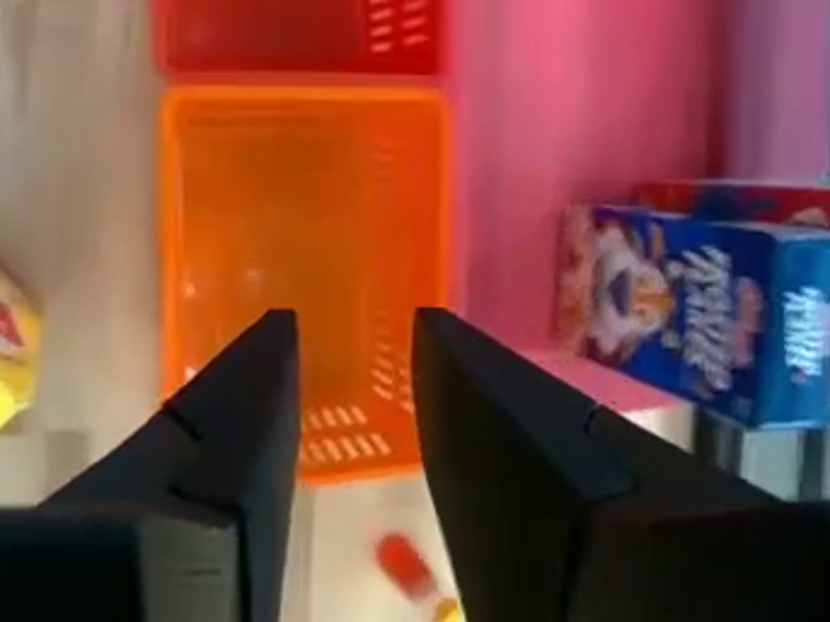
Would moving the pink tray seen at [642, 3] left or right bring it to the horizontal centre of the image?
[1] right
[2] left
2
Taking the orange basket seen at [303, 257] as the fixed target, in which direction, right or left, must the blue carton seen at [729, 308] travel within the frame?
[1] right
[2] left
2
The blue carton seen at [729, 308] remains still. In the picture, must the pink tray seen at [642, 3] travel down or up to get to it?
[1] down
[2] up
1
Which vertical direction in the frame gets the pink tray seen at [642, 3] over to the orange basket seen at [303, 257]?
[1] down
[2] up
1
